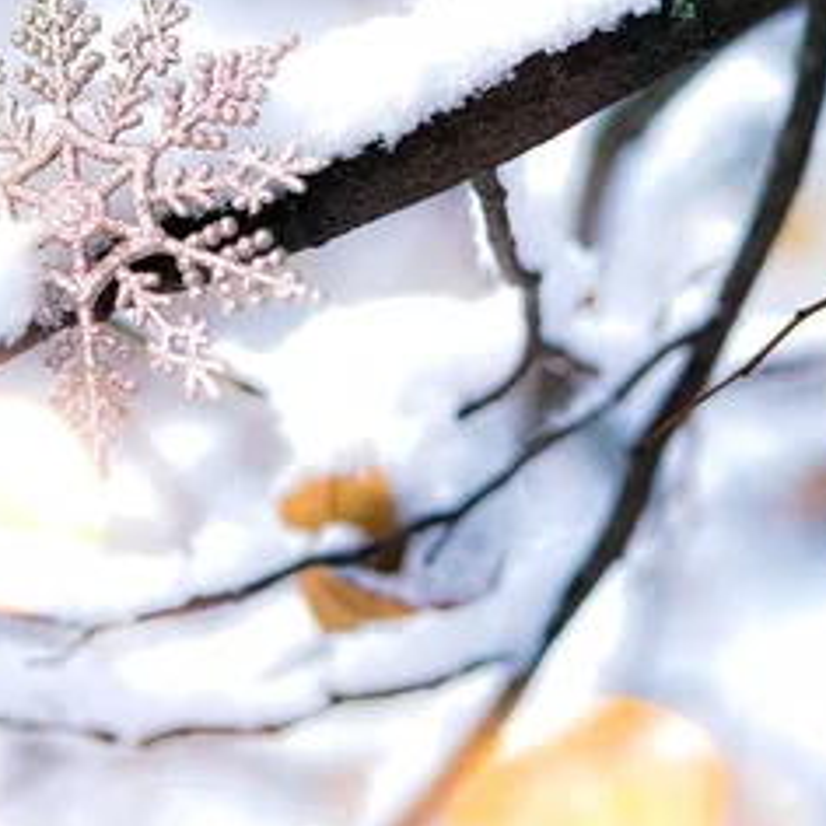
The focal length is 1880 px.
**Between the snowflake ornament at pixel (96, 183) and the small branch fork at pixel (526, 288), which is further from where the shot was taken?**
small branch fork

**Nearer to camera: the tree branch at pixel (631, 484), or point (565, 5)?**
point (565, 5)

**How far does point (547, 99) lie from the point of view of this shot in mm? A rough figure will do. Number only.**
323

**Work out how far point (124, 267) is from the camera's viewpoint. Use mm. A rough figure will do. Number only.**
321

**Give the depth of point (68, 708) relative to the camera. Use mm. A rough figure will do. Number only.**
430

